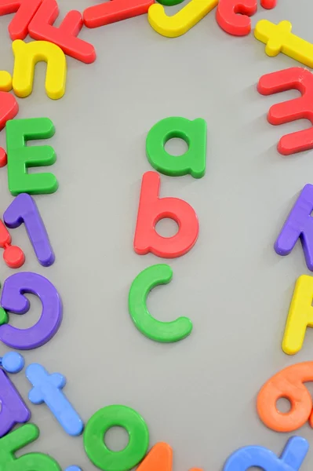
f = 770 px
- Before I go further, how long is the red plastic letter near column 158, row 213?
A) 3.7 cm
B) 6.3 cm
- A
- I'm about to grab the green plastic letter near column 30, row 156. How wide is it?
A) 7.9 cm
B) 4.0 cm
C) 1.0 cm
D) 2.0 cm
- D
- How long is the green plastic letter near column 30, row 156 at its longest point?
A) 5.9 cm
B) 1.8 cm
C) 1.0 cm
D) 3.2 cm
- D
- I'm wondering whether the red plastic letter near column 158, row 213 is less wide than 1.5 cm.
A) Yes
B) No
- B
